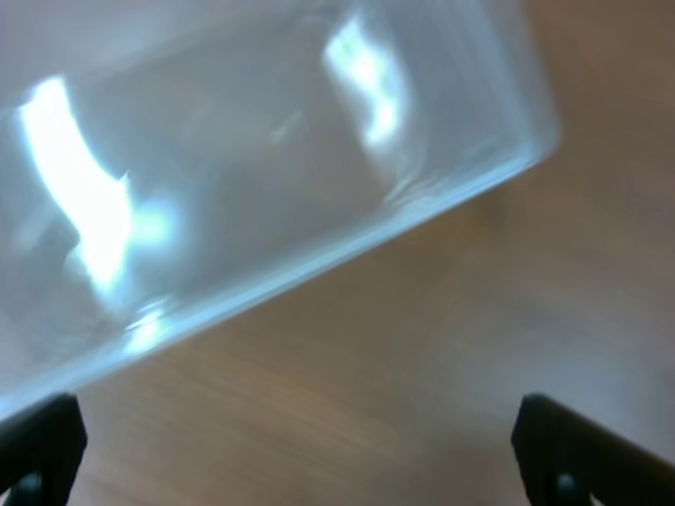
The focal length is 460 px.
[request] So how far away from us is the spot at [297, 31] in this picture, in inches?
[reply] 13.1 inches
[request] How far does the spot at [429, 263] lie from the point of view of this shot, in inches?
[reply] 13.4 inches
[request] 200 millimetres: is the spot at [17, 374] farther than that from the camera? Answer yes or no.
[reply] yes
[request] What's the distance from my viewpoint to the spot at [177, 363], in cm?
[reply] 28.7 centimetres
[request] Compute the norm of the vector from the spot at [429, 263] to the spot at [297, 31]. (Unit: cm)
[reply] 19.5 centimetres
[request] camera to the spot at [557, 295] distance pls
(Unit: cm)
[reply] 36.4 centimetres
